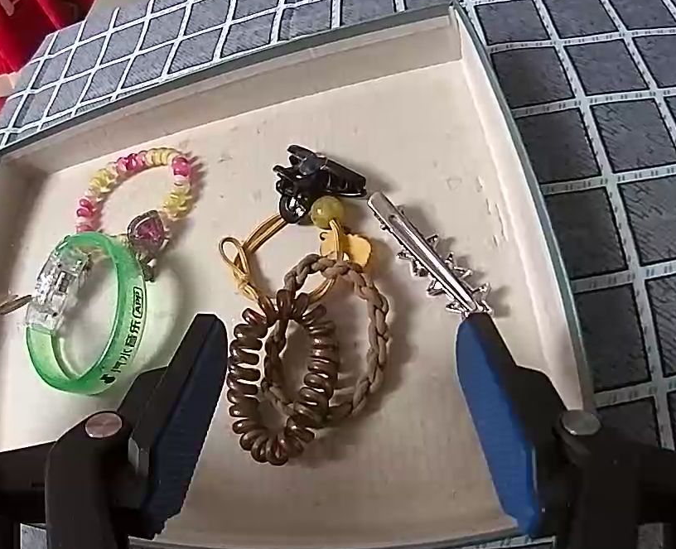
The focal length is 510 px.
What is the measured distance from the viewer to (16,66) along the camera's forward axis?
71.7 centimetres

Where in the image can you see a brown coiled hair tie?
[287,395]

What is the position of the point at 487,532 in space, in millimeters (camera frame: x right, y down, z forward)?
(39, 70, 119)

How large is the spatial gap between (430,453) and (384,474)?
0.055ft

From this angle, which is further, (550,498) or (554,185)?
(554,185)

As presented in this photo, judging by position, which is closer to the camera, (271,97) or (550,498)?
(550,498)

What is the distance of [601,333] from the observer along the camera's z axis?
163mm

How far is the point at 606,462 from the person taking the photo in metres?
0.070

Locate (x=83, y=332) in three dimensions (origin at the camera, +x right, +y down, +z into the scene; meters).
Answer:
(-0.122, 0.031, 0.224)

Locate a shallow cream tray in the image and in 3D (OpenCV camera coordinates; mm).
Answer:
(428, 494), at (29, 74, 157)

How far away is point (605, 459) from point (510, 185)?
13.4 centimetres

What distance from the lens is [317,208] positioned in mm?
201

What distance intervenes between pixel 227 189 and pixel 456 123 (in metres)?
0.110

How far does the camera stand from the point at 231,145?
0.247 m

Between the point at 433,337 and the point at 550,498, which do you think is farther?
the point at 433,337

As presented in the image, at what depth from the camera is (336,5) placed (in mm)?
283

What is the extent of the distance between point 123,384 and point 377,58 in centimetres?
19.2

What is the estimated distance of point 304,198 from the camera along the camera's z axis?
8.01 inches

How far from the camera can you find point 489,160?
203 millimetres
